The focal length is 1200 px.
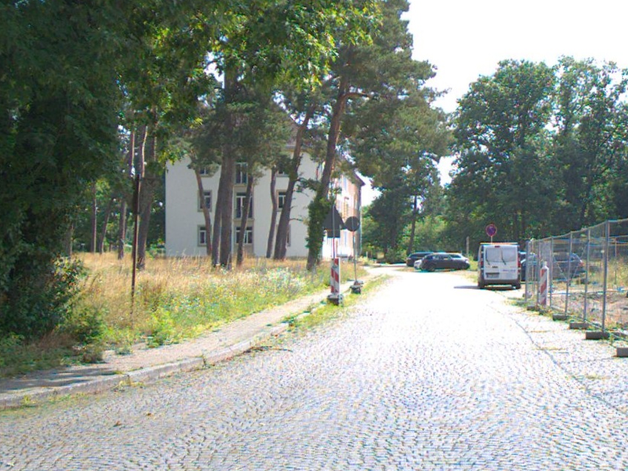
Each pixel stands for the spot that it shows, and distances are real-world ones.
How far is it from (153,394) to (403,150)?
52946 millimetres

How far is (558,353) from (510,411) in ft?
21.0

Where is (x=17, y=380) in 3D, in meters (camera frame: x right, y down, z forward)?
(-3.56, 1.66, 14.73)

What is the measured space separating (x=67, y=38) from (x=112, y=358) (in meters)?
4.34

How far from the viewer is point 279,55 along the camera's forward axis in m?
18.5

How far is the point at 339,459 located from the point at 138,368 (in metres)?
7.57

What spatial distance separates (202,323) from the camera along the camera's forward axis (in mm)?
23729

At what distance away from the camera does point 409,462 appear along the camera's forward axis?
8.53 metres

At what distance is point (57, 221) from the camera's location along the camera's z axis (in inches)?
708

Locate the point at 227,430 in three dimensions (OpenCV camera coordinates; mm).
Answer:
(-737, 1602, 10370)

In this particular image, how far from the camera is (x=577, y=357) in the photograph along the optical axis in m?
16.6

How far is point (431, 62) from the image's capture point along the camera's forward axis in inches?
2695

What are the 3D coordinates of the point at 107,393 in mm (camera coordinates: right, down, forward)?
(-2334, 1712, 13756)

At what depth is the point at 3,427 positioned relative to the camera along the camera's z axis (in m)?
11.2

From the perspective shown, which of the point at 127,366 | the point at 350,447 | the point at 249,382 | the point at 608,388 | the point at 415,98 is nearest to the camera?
the point at 350,447

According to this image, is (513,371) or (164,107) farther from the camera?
(164,107)

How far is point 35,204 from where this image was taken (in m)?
16.5

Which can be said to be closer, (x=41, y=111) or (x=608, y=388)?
(x=608, y=388)

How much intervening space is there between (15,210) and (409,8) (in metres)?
54.6

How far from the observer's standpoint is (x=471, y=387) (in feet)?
42.8

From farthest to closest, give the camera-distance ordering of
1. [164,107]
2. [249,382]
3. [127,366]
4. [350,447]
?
1. [164,107]
2. [127,366]
3. [249,382]
4. [350,447]

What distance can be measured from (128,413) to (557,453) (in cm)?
470

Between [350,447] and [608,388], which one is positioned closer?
[350,447]
